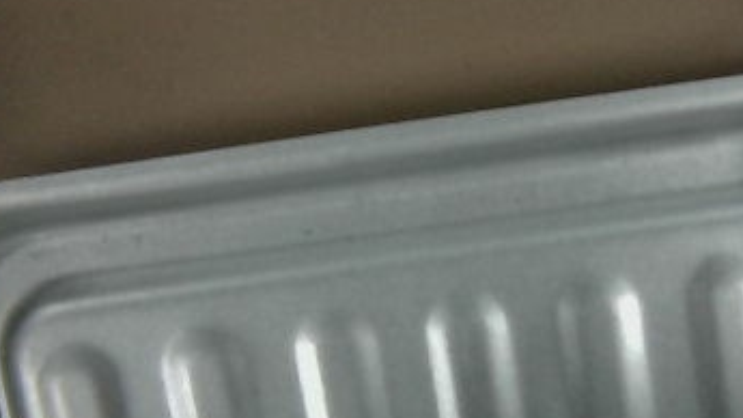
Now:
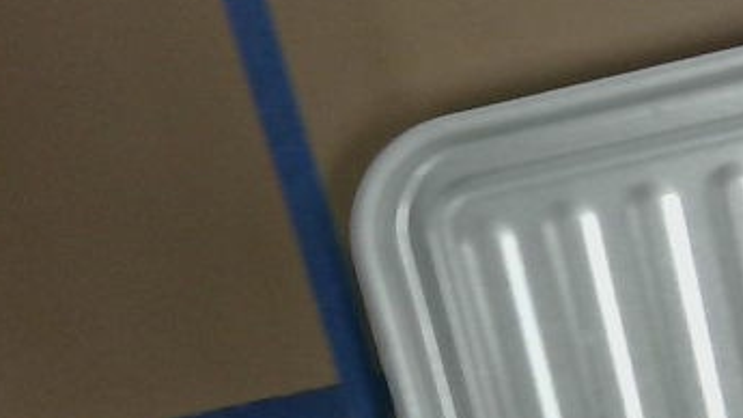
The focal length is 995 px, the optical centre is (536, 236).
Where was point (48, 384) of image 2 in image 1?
out of view
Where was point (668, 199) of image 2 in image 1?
[365, 338]
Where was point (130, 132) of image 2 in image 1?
out of view
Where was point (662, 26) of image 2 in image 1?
[371, 74]
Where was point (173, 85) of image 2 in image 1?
out of view
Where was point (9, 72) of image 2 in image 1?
out of view
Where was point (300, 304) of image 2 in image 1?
out of view
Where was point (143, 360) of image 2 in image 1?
out of view
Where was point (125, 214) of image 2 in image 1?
out of view
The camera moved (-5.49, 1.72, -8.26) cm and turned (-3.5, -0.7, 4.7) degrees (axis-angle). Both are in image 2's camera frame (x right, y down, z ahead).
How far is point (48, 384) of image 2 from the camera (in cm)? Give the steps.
Same point in image 1: out of view, so can't triangulate
Depth by eye ~ 24.9 cm
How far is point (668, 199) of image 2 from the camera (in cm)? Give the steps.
Same point in image 1: (365, 338)
Lens distortion: small
Without the rotation = (365, 338) rotated by (3.5, 0.7, -4.7) degrees = (385, 290)
Parallax in x = 385 - 668 = -283 px
Pixels from centre = 385 - 536 = -151 px
Depth = (focal length * move right - pixels from centre * move ahead) / parallax = (995 * (-5.49) - (-151) * (-8.26)) / (-283) = (-5462.55 - 1247.26) / (-283) = -6709.81 / (-283) = 23.7 cm
